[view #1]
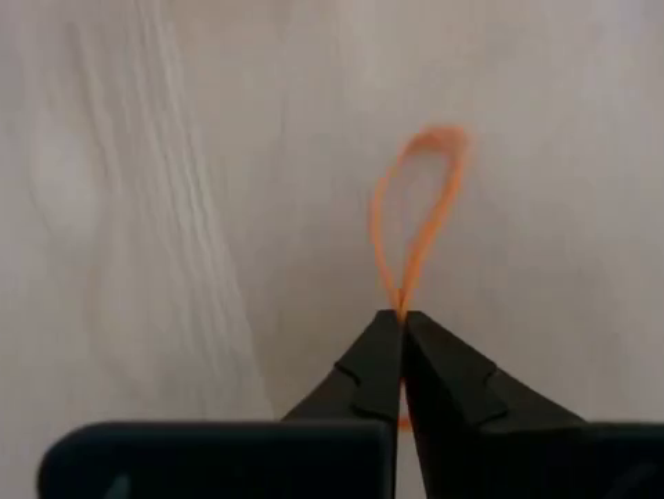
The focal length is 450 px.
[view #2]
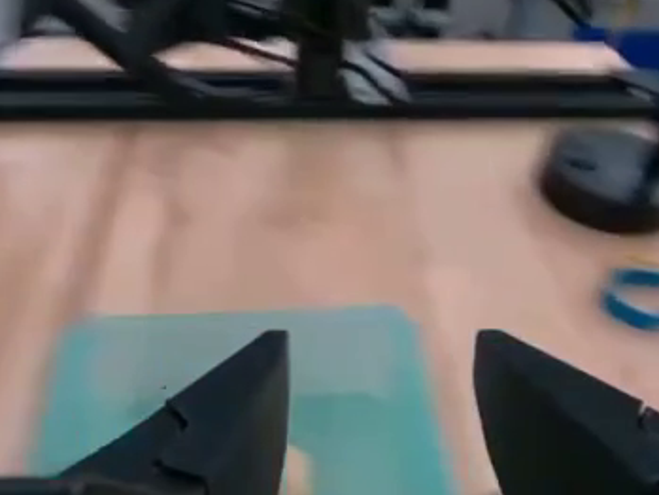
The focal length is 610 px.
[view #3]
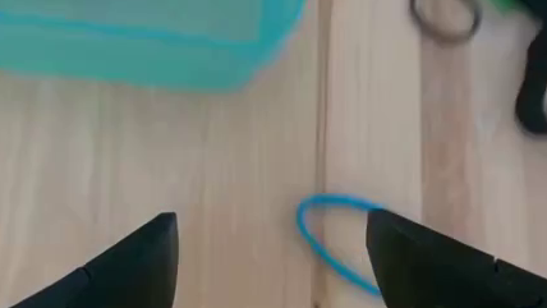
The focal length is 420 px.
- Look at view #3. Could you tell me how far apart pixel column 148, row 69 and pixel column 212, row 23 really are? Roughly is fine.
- 39 mm.
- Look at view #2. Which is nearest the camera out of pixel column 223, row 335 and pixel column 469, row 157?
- Pixel column 223, row 335.
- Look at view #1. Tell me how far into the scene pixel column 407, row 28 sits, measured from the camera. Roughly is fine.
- 124 mm.
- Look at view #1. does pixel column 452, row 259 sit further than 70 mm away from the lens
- Yep.
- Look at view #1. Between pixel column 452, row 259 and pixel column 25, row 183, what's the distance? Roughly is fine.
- 116 mm.
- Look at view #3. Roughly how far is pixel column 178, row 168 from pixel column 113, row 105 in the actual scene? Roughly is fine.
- 38 mm.
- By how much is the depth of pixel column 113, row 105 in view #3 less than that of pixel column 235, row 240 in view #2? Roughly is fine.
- 300 mm.
